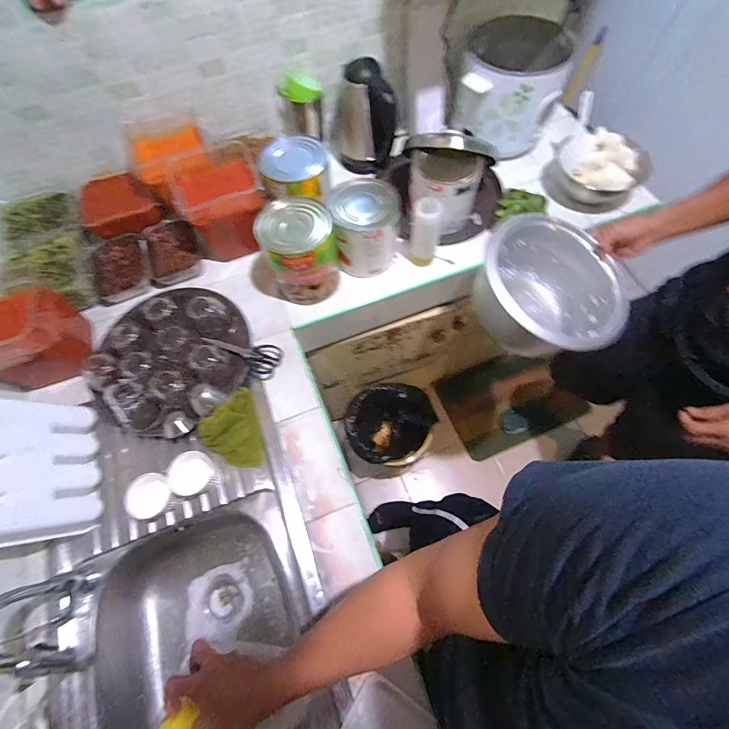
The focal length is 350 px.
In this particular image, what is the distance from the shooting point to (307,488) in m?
0.671

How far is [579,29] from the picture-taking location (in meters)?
1.662

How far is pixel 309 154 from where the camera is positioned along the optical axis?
0.783m

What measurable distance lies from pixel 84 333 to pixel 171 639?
64.3 cm

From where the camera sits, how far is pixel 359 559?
60.7 centimetres

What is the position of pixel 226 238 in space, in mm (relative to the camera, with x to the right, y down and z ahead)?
(-344, -315, 884)

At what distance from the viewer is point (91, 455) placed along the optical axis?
68.0cm

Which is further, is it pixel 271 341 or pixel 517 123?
pixel 517 123

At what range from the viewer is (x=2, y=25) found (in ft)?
2.186

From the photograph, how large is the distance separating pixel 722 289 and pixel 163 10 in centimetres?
119.6

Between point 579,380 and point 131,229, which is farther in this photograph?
point 579,380

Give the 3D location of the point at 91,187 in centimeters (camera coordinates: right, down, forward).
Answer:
(-70.0, -45.3, 90.7)

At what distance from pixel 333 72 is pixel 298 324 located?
662 millimetres

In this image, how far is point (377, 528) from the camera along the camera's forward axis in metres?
1.402

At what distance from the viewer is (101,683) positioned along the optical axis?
591mm

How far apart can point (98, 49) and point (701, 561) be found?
45.79 inches

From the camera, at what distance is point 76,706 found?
56.6 cm

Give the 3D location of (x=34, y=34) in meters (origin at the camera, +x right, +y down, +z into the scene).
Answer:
(-0.643, -0.643, 0.690)

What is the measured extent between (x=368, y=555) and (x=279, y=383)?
14.34 inches

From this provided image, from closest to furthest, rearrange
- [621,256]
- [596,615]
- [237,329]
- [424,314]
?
[596,615]
[621,256]
[237,329]
[424,314]

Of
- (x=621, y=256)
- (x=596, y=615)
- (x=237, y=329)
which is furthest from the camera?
(x=237, y=329)

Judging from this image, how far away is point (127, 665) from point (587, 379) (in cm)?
124.8

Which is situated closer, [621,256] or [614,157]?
[621,256]
